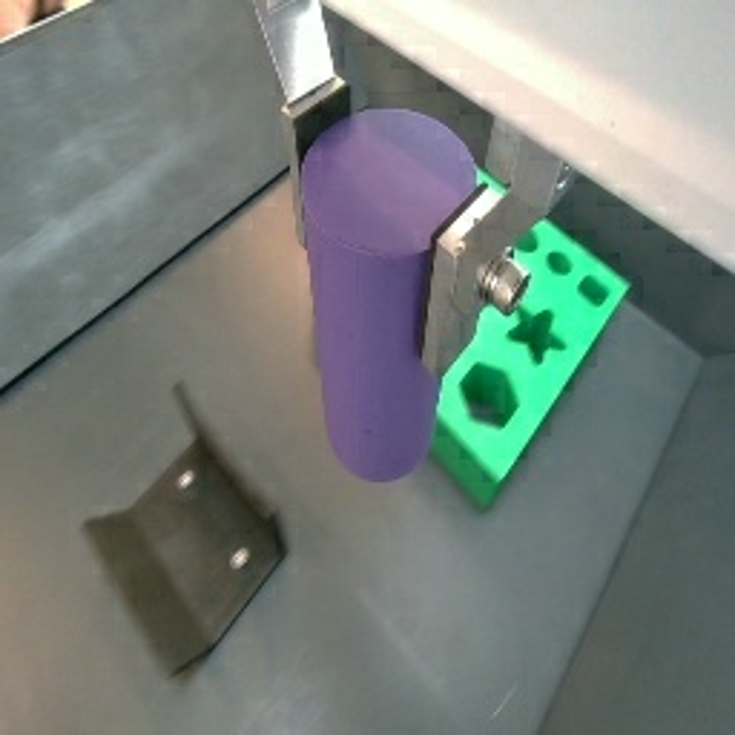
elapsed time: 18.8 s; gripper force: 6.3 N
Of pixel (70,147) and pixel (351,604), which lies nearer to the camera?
Pixel (351,604).

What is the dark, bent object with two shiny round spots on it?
A metal bracket

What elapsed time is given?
18.8 s

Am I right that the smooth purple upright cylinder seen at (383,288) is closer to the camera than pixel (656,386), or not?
Yes.

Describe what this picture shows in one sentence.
A robot gripper holds a purple cylinder above a grey surface, with a green block full of shaped holes and a dark metal bracket nearby.

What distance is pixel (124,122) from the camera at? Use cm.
Around 48.9 cm.

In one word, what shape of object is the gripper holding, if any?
Cylinder

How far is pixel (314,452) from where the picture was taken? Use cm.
Around 42.1 cm.

